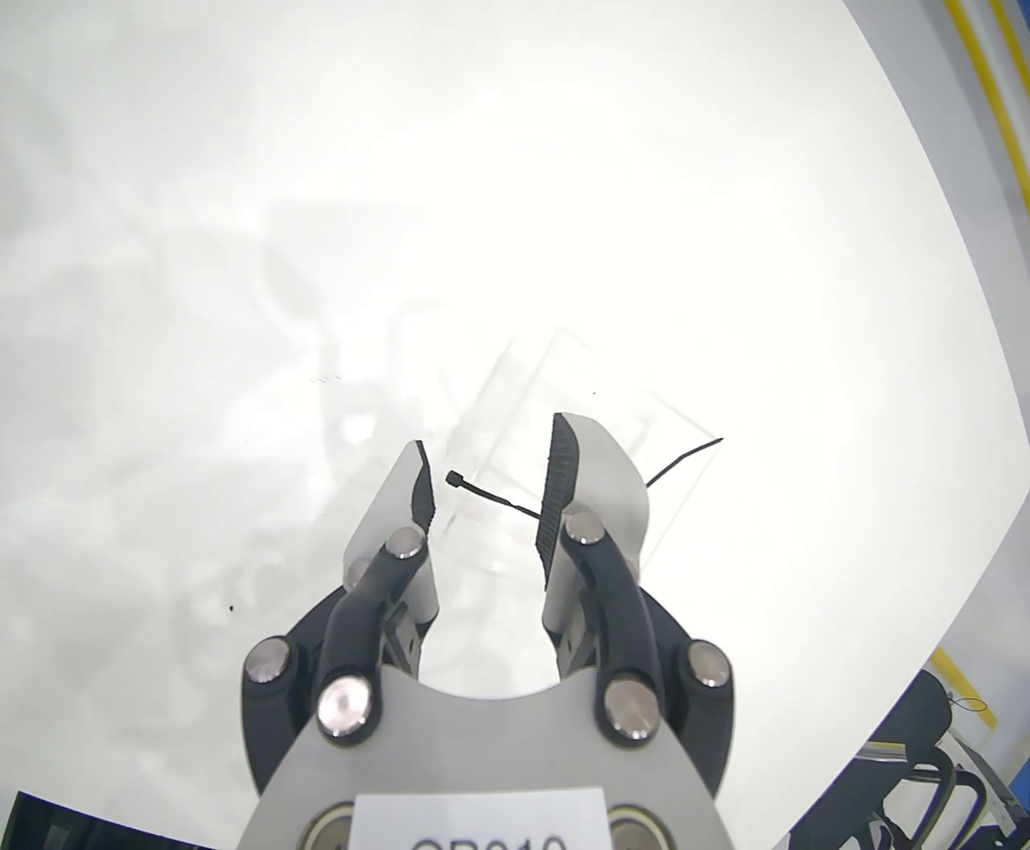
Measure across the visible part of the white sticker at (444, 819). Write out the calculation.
Physical size: about 3.2 cm
Endpoints: (353, 819), (607, 819)
Apparent size = 607 - 353 = 254 px
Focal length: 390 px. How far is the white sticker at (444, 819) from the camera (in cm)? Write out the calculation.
Depth = focal length * physical size / apparent size = 390 * 3.2 / 254 = 4.9 cm
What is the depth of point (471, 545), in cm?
19.8
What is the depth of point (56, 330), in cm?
13.6
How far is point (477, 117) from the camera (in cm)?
16.0
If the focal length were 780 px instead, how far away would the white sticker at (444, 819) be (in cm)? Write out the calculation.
Depth = focal length * physical size / apparent size = 780 * 3.2 / 254 = 9.8 cm
